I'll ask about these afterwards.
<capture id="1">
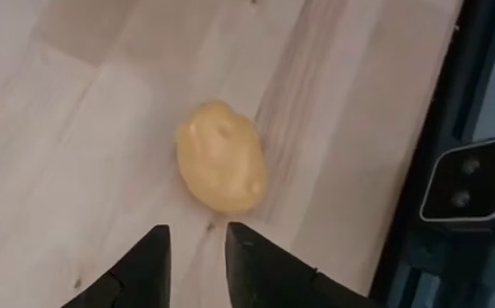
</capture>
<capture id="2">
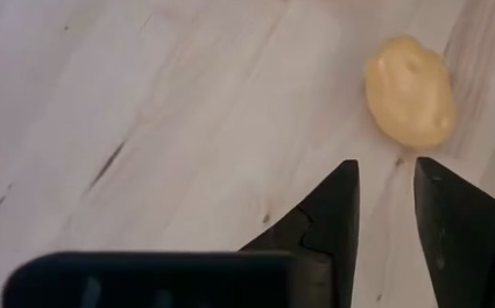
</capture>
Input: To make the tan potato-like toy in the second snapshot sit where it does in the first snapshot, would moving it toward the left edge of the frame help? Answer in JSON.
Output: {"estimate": "yes"}
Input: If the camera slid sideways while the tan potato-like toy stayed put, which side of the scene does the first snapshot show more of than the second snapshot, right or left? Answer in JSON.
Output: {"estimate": "right"}
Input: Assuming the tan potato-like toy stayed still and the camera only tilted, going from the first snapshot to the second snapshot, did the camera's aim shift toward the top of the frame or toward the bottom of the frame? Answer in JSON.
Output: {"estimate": "toward the bottom of the frame"}
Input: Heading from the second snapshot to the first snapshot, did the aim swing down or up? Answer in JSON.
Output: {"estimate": "up"}
